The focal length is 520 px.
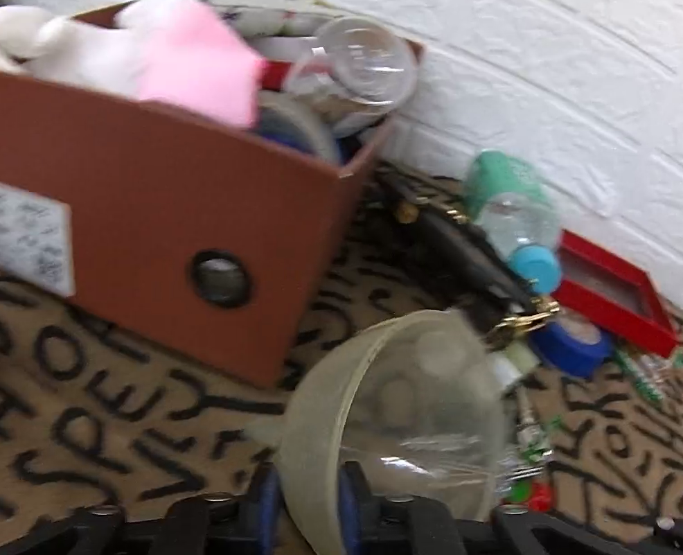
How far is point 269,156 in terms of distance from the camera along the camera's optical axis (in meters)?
0.157

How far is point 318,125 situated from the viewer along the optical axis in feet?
0.714

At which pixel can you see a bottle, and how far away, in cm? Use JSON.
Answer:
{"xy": [513, 213], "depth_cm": 33.0}

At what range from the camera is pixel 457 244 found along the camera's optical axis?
252 mm

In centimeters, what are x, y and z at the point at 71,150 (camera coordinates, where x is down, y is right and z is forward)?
(-5.1, -9.9, 17.1)

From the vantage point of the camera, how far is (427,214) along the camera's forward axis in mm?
280

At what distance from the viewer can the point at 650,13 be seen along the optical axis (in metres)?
0.333

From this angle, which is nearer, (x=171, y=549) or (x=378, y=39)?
(x=171, y=549)

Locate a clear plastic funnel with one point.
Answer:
[395,429]

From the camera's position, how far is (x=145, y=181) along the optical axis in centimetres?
17.2

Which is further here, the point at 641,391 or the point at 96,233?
the point at 641,391

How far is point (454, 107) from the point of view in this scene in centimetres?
43.0

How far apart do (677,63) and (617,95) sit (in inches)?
2.67

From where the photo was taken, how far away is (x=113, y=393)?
0.692ft

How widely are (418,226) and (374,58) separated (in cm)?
9.9

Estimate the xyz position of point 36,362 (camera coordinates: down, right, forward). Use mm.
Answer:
(35, -137, 202)

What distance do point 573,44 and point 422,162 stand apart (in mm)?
178

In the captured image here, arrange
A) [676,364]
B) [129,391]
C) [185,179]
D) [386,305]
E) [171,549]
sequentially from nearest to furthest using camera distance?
[171,549]
[185,179]
[129,391]
[386,305]
[676,364]

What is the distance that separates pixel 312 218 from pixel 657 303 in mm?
317

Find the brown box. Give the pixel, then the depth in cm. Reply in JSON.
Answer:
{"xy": [160, 213], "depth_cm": 17.9}
